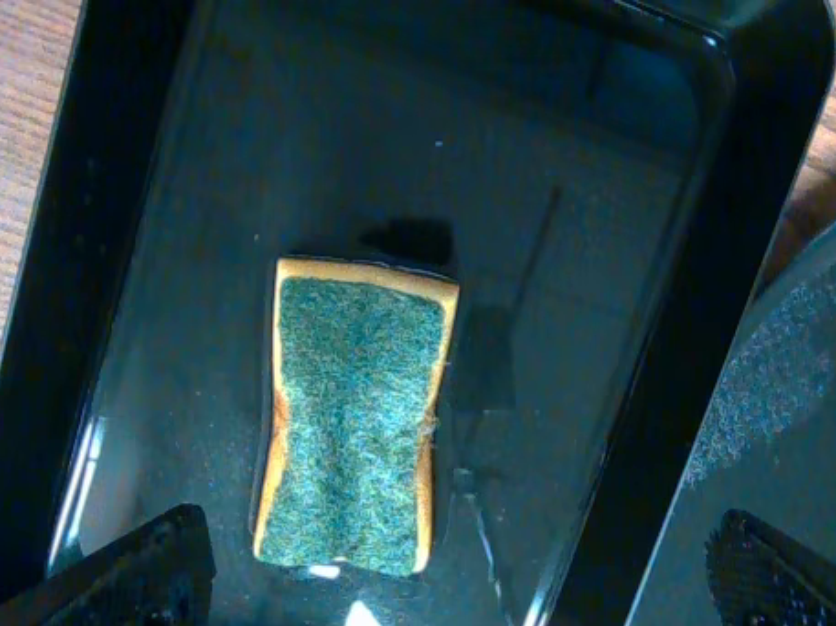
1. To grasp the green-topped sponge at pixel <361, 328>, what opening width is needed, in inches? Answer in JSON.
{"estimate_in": 1.8}
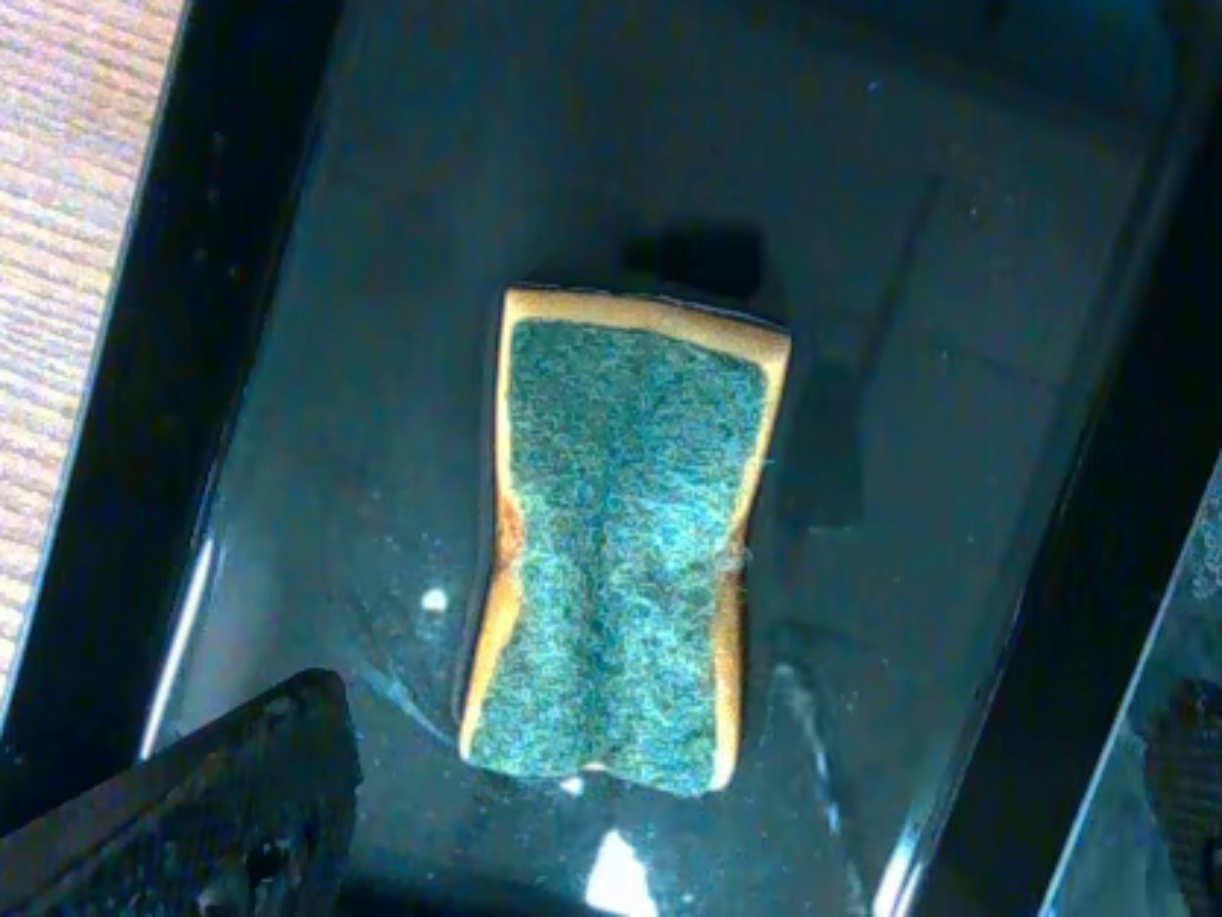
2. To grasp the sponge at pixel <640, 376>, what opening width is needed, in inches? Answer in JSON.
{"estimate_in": 1.8}
